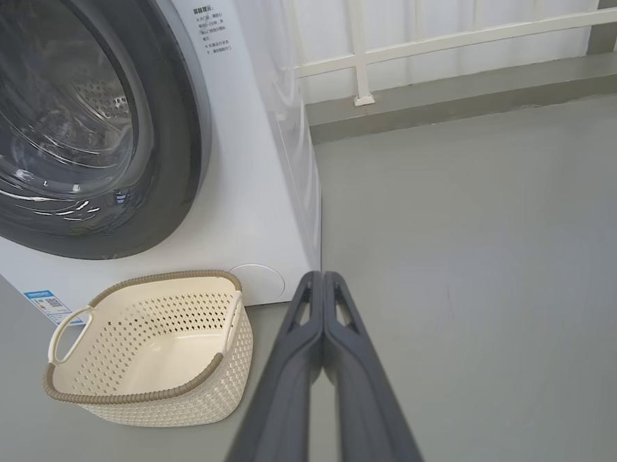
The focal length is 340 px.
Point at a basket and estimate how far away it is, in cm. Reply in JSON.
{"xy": [154, 366], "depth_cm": 59.3}
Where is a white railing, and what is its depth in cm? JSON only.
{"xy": [543, 23], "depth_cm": 103.8}
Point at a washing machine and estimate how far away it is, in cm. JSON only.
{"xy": [55, 89], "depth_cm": 43.3}
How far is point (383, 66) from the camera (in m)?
1.20
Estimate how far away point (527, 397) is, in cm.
42.1
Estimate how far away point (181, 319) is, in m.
0.61
